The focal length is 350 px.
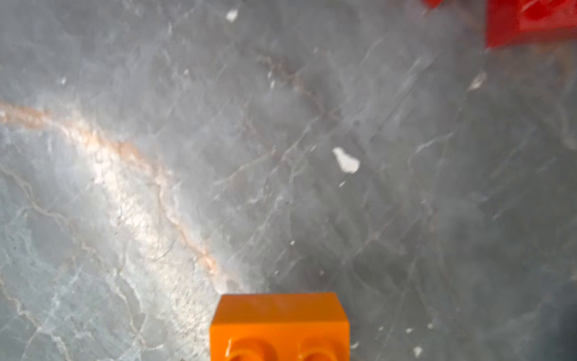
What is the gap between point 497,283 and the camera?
0.458ft

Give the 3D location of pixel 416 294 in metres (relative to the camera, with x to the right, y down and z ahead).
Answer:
(0.052, 0.043, 0.139)

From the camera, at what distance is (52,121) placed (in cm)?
13.3

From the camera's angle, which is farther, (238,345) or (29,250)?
(29,250)

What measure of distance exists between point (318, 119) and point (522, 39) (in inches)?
2.86

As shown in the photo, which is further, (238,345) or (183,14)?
(183,14)

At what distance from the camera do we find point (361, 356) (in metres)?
0.141

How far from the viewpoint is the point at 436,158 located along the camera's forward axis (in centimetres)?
13.6

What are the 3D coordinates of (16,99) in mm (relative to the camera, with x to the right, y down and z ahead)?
(-103, -28, 133)

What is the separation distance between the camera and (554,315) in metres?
0.141

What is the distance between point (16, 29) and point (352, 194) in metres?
0.136

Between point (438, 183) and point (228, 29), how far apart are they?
0.311ft

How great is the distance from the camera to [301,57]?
0.133m

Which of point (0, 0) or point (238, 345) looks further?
point (0, 0)

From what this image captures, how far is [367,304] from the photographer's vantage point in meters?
0.139

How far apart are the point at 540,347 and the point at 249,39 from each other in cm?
16.4

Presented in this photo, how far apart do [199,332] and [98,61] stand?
105 mm

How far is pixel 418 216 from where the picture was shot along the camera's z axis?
138 millimetres

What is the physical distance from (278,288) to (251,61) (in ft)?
0.268

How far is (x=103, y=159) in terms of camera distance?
13.4cm

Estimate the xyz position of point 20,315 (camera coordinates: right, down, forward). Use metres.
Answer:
(-0.112, 0.053, 0.138)
